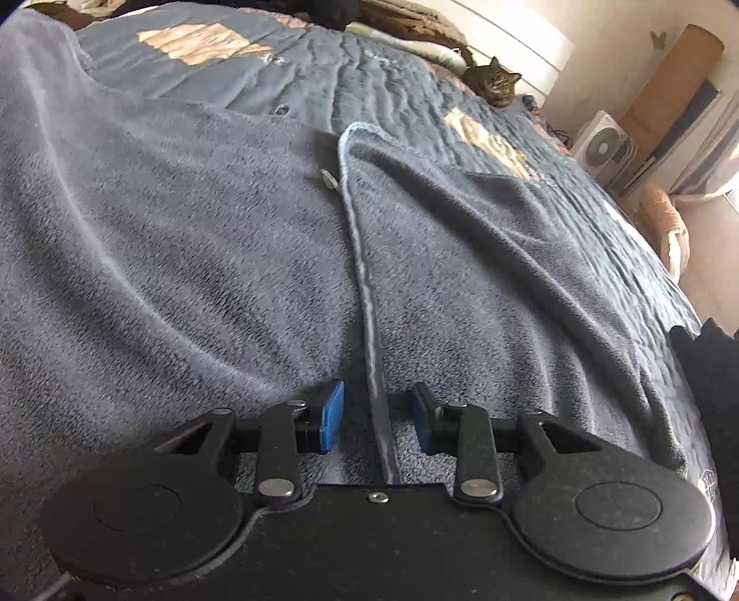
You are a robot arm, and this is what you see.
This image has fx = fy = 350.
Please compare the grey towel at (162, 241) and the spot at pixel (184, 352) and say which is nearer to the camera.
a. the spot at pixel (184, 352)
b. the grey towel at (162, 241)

a

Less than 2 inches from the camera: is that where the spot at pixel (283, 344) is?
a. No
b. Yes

a

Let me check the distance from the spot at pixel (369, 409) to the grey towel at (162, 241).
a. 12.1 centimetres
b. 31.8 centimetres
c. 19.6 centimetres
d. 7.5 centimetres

a

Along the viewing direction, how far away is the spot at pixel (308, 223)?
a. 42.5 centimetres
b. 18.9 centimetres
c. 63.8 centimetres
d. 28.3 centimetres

b

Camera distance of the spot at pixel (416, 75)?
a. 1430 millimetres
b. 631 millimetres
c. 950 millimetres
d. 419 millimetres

b

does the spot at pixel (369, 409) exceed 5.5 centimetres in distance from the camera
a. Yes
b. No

a

